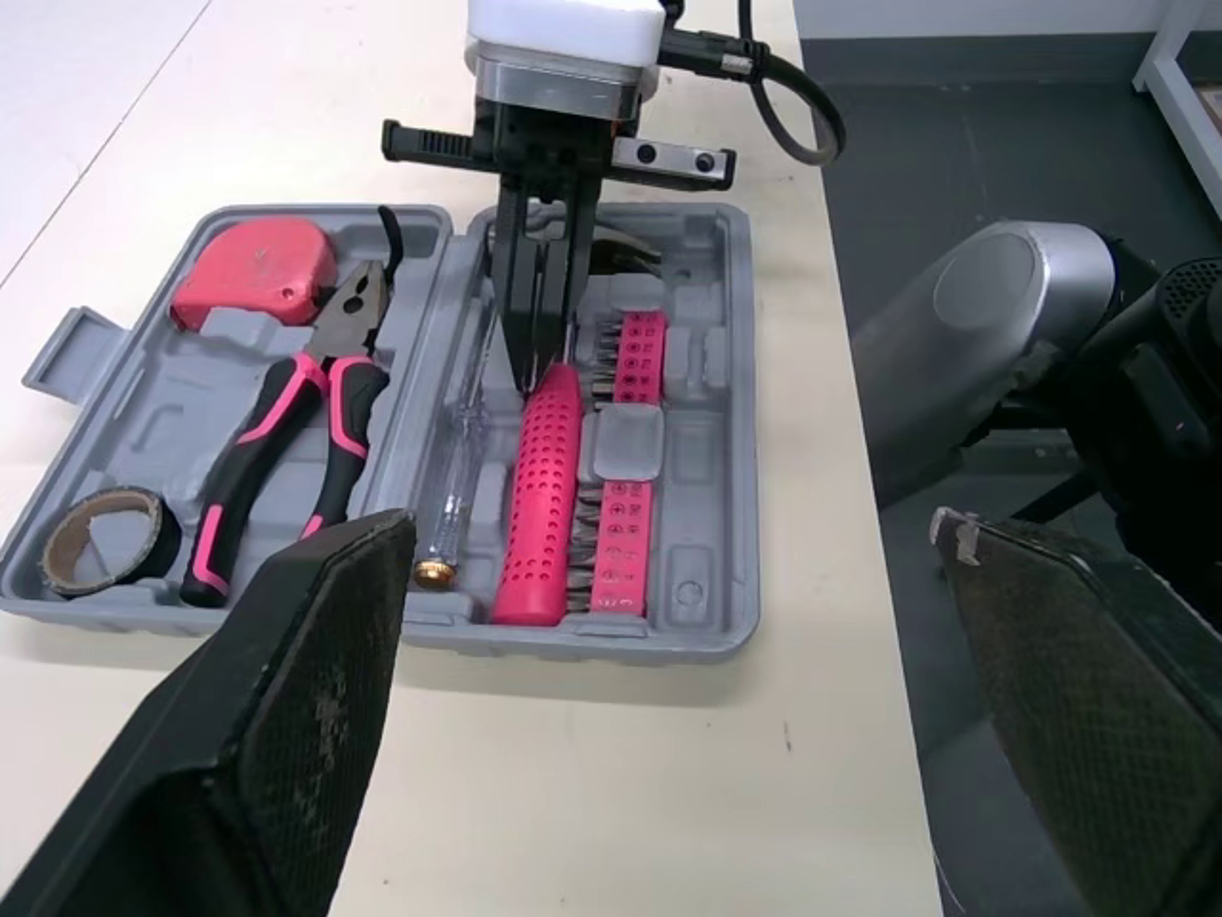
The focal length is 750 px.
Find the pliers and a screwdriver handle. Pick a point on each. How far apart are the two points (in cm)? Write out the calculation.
Pliers: at (337, 367), depth ≈ 28.0 cm
Screwdriver handle: at (294, 383), depth ≈ 27.7 cm
Gap across the image ≈ 1.6 cm
Depth gap = 28.0 − 27.7 = 0.3 cm
Distance = √(gap across the image² + depth gap²) = √(1.6² + 0.3²) = 1.6 cm
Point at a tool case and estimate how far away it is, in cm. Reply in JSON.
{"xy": [163, 392], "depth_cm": 29.0}
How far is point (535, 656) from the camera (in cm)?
22.5
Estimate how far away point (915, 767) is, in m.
0.211
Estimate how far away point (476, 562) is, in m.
0.243
